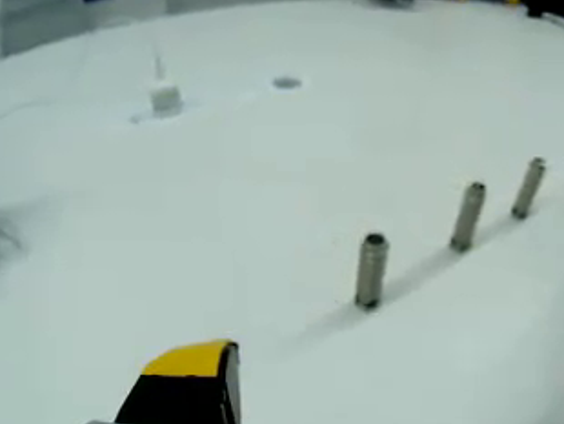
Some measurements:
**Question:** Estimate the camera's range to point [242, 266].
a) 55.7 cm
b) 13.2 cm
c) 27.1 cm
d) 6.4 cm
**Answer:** c

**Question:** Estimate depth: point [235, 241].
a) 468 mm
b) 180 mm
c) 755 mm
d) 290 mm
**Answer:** d

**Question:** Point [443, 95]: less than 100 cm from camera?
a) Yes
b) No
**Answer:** a

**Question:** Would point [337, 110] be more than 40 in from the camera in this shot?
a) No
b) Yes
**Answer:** a

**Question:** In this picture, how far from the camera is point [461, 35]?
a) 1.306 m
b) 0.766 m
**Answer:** b

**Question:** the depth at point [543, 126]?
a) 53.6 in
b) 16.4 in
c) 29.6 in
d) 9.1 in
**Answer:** b

